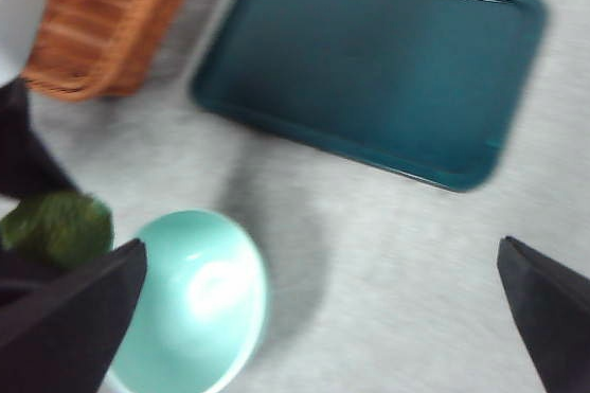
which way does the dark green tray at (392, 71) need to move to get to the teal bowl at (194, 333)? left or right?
left
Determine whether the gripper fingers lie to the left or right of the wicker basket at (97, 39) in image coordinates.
right
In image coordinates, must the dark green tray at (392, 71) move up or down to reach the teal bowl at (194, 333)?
down
